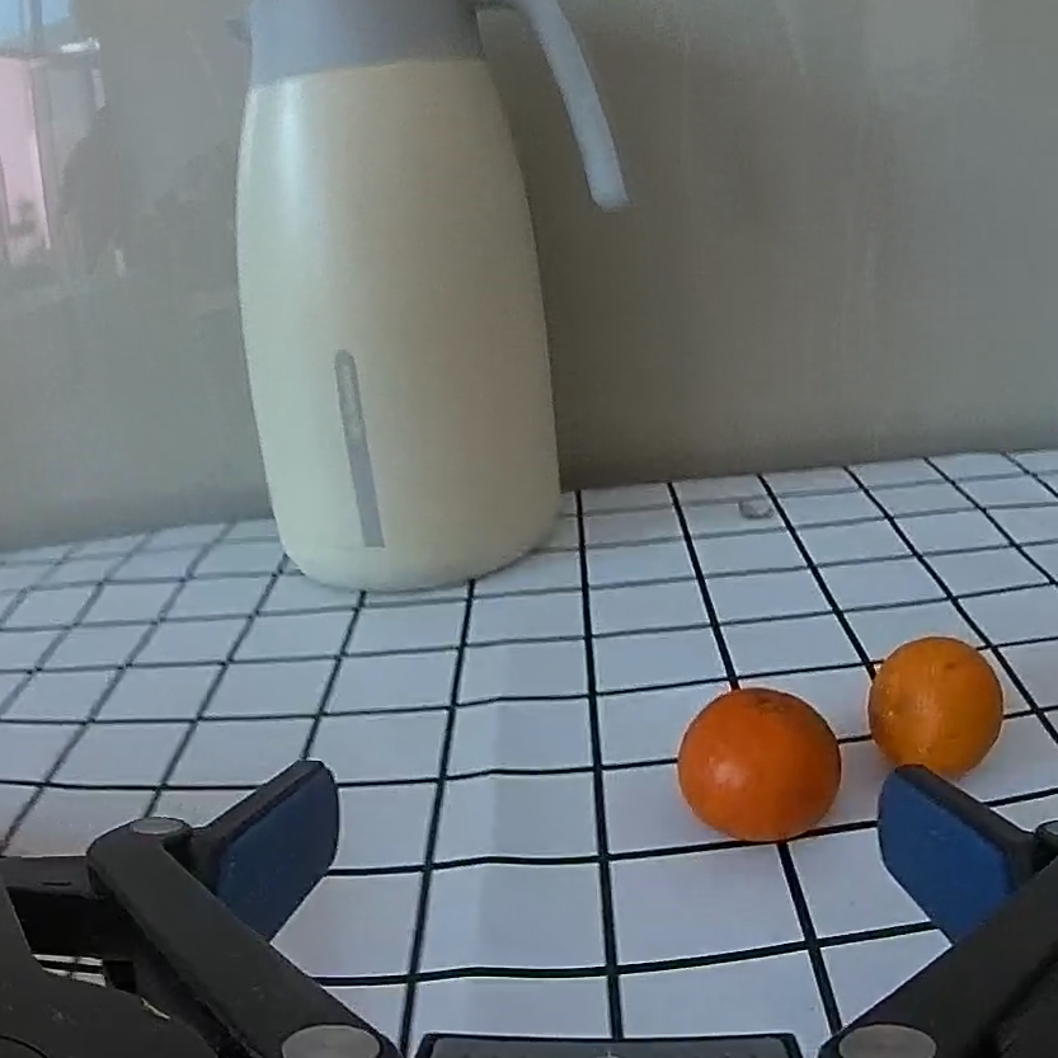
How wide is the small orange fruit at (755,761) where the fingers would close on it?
about 4.2 centimetres
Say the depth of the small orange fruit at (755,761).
about 23.2 centimetres
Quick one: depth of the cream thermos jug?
about 34.6 centimetres
